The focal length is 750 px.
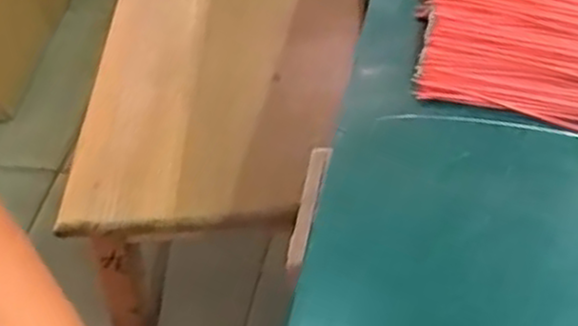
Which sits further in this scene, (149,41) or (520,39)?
(149,41)

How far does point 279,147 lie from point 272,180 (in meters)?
0.038

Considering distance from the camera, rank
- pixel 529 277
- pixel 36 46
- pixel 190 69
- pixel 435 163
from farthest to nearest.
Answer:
1. pixel 36 46
2. pixel 190 69
3. pixel 435 163
4. pixel 529 277

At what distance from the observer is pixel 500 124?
15.14 inches

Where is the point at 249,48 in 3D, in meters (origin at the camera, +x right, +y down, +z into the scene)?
(-0.039, -0.117, 0.766)

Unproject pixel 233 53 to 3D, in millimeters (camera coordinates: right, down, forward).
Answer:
(-55, -110, 764)

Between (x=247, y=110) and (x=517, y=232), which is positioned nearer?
(x=517, y=232)

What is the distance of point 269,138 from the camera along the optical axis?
2.229 feet

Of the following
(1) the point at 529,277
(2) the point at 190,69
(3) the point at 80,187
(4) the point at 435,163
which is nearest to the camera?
(1) the point at 529,277

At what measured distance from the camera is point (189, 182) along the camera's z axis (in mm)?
666

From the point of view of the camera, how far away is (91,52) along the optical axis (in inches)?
62.42

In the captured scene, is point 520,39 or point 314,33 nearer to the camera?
point 520,39

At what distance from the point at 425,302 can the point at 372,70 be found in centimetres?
14.7

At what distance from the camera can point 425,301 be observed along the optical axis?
13.33 inches

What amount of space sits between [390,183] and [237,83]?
0.390 m

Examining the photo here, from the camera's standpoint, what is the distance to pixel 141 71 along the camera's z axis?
761mm

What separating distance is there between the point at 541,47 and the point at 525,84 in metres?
0.024

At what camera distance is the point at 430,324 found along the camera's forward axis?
0.331m

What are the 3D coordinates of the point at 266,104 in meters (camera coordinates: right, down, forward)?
(-0.021, -0.055, 0.713)

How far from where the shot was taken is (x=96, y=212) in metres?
0.658

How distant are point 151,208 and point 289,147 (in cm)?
12.7

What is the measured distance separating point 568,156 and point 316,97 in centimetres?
35.0

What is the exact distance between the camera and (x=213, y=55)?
2.515 ft
